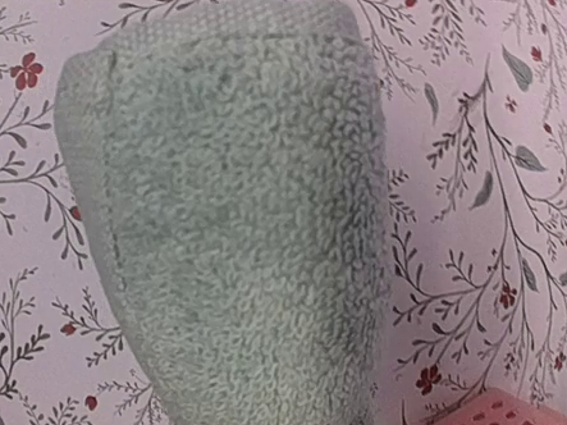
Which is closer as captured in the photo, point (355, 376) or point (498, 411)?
point (355, 376)

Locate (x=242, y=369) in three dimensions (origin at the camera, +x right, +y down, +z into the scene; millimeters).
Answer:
(-6, 24, 63)

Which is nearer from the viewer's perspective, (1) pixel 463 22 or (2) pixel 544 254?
(1) pixel 463 22

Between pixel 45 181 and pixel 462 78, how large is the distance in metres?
0.242

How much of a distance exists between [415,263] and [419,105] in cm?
9.0

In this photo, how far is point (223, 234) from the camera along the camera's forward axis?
0.060m

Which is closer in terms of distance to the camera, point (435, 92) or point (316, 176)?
point (316, 176)

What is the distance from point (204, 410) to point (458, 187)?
0.724ft

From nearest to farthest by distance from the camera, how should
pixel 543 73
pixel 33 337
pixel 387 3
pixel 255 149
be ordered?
pixel 255 149
pixel 33 337
pixel 387 3
pixel 543 73

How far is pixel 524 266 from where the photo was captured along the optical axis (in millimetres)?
261

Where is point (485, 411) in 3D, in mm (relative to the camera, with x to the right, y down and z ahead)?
(129, 126, 237)

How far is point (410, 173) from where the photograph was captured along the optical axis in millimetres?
237

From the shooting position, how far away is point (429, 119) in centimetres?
23.8

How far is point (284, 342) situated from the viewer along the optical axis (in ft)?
0.206

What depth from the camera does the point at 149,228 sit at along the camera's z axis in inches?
2.38

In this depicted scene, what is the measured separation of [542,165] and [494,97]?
0.060 metres

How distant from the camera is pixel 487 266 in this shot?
25.4 centimetres

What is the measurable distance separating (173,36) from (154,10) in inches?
6.84

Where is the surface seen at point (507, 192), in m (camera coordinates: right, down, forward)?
(0.143, -0.012, 0.255)

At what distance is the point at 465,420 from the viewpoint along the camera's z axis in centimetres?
23.7

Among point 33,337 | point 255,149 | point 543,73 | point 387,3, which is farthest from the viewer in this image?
point 543,73

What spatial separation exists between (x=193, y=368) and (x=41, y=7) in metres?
0.213

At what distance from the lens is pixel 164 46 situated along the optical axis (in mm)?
55
